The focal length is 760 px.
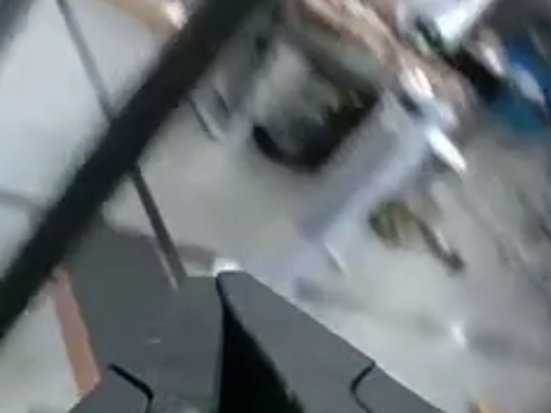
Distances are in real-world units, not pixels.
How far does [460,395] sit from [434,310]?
1.628 feet

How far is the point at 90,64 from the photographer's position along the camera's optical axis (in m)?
3.30

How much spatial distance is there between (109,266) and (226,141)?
1499 mm

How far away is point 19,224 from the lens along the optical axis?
207.7 centimetres

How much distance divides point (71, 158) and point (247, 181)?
40.60 inches

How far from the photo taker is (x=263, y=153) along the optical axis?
381.7 cm

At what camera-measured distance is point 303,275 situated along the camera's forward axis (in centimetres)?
261.4

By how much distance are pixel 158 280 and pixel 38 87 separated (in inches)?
39.07

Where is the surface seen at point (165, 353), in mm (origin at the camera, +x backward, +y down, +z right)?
(-79, 15, -12)

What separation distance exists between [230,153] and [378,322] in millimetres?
1031

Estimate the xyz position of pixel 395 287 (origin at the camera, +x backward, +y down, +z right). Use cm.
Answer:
(-338.3, 34.1, 48.9)

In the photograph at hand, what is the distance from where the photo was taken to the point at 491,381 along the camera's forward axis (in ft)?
10.91

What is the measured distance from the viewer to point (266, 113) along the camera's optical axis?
4036 mm

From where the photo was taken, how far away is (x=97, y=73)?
3262mm

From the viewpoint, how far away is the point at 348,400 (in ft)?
0.23

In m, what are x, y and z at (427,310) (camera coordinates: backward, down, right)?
(-3.405, 0.440, 0.627)

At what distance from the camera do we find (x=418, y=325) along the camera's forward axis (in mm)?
3295

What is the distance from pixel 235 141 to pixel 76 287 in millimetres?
1785
